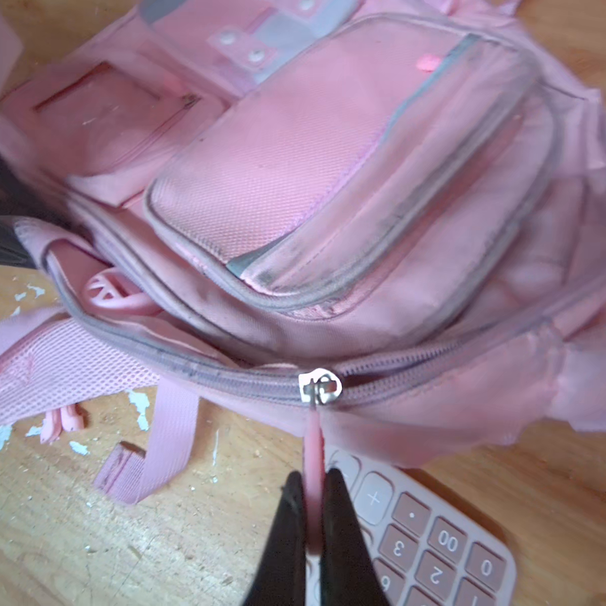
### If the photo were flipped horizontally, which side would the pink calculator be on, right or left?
Left

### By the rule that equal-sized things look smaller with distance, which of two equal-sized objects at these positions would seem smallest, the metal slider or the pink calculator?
The pink calculator

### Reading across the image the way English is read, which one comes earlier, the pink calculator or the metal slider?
The metal slider

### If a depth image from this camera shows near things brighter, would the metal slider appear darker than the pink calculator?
No

